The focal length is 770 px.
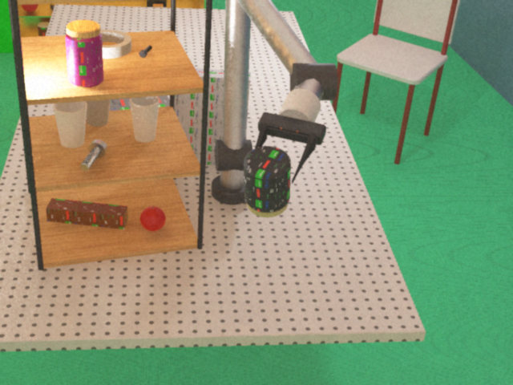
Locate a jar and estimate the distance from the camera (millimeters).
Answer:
(267, 180), 1389 millimeters

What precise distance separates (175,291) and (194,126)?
0.55m

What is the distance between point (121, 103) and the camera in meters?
2.34

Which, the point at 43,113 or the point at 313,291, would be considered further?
the point at 43,113

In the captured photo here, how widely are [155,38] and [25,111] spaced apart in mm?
418

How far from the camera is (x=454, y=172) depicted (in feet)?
12.52

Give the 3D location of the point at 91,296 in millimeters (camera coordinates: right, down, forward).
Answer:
(-351, 221, 1652)

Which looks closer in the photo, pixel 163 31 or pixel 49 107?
pixel 163 31

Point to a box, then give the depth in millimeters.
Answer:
(86, 213), 1824 millimeters

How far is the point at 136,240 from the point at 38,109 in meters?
0.75

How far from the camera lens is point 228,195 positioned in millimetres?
1962

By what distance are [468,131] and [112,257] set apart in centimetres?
289.6

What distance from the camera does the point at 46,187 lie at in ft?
5.28

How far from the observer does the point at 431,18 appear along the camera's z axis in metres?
3.83

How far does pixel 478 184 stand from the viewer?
3736mm

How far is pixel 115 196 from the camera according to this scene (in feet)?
6.41

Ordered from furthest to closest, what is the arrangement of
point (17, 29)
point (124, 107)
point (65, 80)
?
point (124, 107) → point (65, 80) → point (17, 29)

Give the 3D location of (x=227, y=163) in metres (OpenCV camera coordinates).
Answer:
(-0.073, -0.073, 1.922)

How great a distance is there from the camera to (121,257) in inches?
69.55
